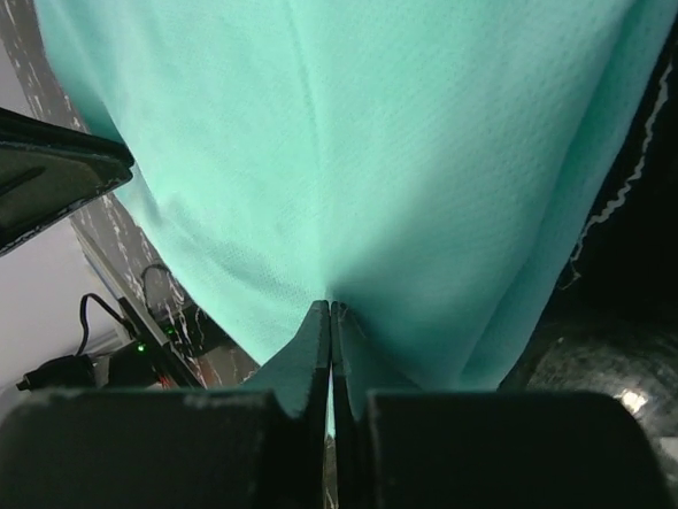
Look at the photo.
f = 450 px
more distant of the spot at pixel (464, 330) / the spot at pixel (151, 46): spot at pixel (151, 46)
nearer the camera, the spot at pixel (284, 74) or the spot at pixel (123, 78): spot at pixel (284, 74)
the spot at pixel (300, 32) z-depth (mm): 100
the spot at pixel (447, 157) depth estimate (mm): 86
